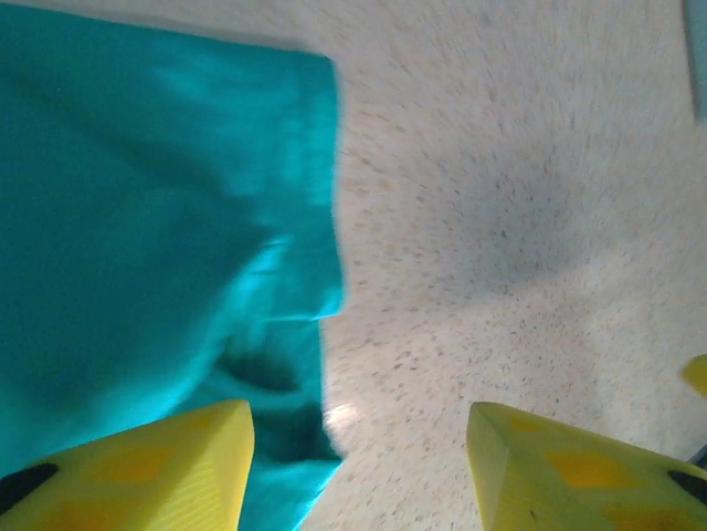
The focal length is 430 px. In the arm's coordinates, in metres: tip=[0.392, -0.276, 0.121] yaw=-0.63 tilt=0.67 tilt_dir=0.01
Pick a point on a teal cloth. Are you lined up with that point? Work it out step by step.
Teal cloth: at (170, 270)
Going straight down, the gripper lands at: (232, 328)
Error right in the picture ≈ -0.023 m
Error up in the picture ≈ 0.025 m
Picture right, in the arm's axes = (cos(yaw), sin(yaw)) = (cos(-0.63), sin(-0.63)) = (0.808, -0.589)
Picture up, in the arm's axes = (-sin(yaw), cos(yaw)) = (0.589, 0.808)
Move = error right × picture right + error up × picture up = -0.023 × (0.808, -0.589) + 0.025 × (0.589, 0.808) = (-0.004, 0.034) m
New position = tip + move = (0.392, -0.276) + (-0.004, 0.034) = (0.388, -0.242) m
Length of the move = √((-0.004)² + 0.034²) = 0.034 m
Lined up (within 0.02 m)? 0.034 ≥ 0.02, so no
